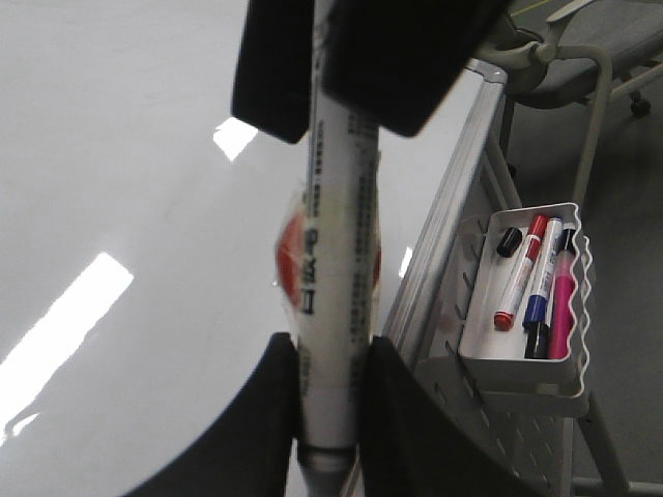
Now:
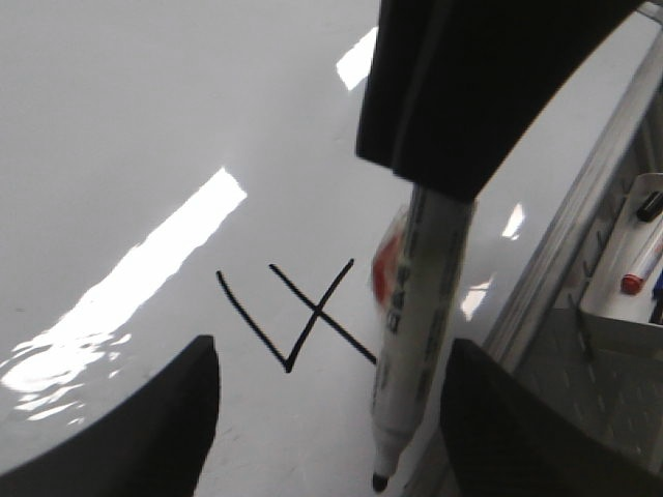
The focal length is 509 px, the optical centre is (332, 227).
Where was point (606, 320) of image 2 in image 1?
[486, 361]
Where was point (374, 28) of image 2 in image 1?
[207, 98]
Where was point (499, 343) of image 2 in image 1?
hidden
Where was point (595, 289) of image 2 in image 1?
[471, 331]
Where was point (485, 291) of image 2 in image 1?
hidden
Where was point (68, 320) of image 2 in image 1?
out of view
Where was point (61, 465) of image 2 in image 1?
on the gripper
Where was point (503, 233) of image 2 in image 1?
hidden
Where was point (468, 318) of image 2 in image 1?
hidden
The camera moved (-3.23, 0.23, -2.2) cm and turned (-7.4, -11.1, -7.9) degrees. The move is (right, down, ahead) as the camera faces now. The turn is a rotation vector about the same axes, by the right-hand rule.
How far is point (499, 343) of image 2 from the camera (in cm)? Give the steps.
Same point in image 1: hidden, so can't triangulate
Depth by eye ≈ 25.0 cm
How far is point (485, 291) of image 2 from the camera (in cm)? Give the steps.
Same point in image 1: hidden, so can't triangulate
Depth by eye ≈ 26.7 cm
